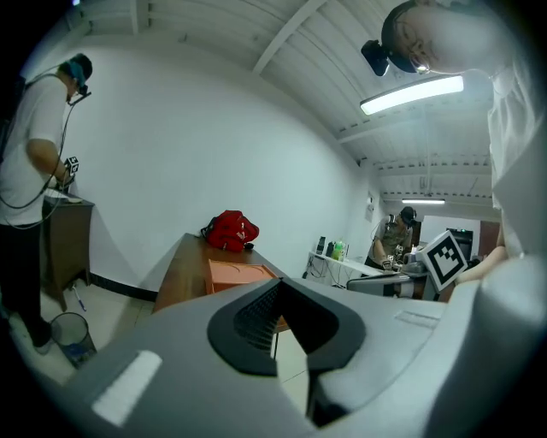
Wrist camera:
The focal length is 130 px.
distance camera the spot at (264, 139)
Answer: 1.240 meters
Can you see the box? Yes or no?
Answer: yes
